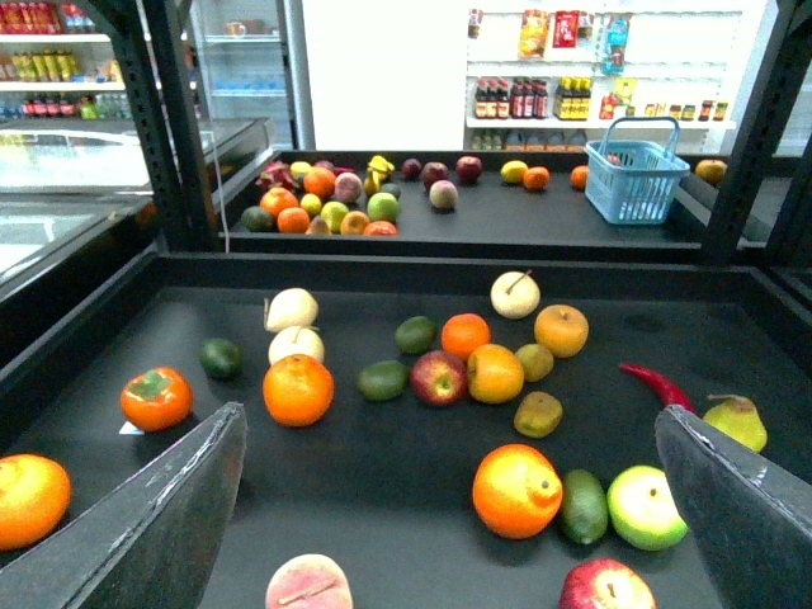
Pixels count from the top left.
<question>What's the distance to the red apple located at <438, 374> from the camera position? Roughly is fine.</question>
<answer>72 cm</answer>
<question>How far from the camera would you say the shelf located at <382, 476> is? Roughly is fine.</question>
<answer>63 cm</answer>
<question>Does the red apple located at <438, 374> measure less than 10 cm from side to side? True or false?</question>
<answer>true</answer>
